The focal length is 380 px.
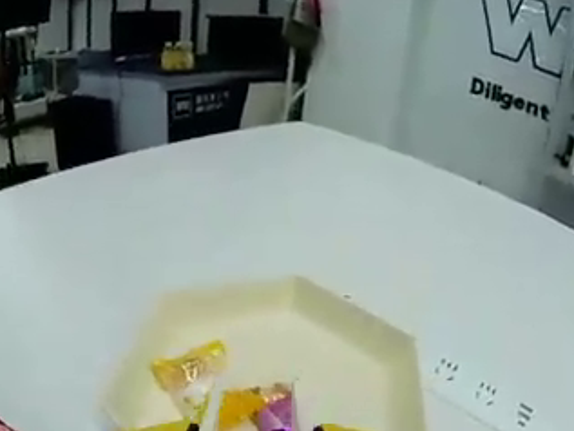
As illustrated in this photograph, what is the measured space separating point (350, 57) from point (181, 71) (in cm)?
106.3

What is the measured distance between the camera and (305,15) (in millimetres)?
2301

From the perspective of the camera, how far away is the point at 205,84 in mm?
2133

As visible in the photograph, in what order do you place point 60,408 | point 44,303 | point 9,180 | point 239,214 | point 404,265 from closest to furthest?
1. point 60,408
2. point 44,303
3. point 404,265
4. point 239,214
5. point 9,180

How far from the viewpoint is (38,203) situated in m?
0.467

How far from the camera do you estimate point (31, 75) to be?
365.8cm

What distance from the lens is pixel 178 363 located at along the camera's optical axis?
241 mm

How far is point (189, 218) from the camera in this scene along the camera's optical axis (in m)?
0.476

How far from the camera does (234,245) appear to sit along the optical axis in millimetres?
430

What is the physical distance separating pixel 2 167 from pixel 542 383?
344.4 cm

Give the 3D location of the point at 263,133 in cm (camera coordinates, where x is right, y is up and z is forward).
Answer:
(-5.3, 19.5, 89.2)

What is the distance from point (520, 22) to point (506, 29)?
0.388 ft

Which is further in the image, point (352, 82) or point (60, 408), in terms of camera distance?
point (352, 82)

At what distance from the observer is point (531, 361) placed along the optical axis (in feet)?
1.012

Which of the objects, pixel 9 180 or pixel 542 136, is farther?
pixel 9 180

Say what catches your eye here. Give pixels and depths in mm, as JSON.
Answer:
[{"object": "cream hexagonal tray", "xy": [364, 344], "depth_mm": 294}, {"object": "socket strip", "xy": [484, 395], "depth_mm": 268}, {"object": "yellow candy", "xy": [189, 368], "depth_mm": 234}]

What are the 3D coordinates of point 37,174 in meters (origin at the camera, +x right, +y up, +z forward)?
(-1.794, 0.342, 2.352)

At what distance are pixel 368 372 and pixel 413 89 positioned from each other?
7.949ft
